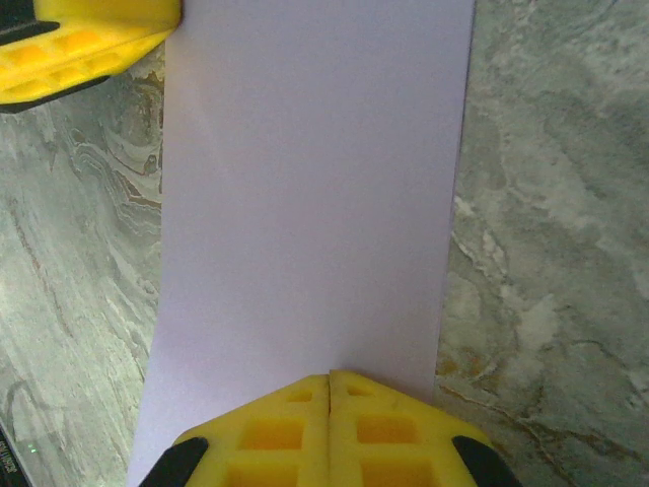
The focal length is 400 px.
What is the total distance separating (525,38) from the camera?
0.205 feet

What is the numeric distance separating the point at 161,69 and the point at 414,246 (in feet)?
0.342

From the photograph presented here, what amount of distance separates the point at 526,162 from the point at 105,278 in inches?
6.85

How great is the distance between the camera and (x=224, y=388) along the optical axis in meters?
0.126

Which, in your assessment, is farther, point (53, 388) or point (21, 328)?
point (21, 328)

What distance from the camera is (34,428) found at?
28.8 cm

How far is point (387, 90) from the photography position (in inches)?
3.10

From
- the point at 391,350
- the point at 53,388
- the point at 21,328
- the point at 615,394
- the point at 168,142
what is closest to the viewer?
the point at 615,394

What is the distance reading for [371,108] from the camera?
82 mm

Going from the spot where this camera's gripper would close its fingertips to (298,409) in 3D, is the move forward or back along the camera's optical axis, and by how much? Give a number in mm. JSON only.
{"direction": "back", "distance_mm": 20}

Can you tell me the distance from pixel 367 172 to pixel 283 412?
0.050m

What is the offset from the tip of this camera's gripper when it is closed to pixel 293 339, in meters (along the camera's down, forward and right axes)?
(-0.010, 0.010, -0.010)

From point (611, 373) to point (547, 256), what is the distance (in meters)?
0.020

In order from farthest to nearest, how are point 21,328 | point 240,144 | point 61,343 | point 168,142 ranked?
point 21,328 → point 61,343 → point 168,142 → point 240,144

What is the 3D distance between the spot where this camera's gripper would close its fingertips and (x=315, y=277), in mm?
28

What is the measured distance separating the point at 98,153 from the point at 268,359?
0.119 m

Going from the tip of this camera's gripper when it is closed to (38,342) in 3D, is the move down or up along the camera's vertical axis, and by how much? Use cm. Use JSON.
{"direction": "down", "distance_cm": 2.9}

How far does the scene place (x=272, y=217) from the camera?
10.4cm

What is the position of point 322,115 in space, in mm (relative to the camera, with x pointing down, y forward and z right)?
(-29, 90, -1)

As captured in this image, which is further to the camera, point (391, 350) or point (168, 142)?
point (168, 142)

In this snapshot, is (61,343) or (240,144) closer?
(240,144)

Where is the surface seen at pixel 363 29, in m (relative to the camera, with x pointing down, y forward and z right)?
(-0.044, 0.081, 0.008)

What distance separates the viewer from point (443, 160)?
0.073 meters

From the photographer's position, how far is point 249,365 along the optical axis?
11.7 cm

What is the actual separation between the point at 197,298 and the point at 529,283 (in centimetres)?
10.1

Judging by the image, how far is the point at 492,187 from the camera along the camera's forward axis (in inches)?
2.69

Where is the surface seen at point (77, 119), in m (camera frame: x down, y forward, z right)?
(-0.056, 0.176, -0.111)
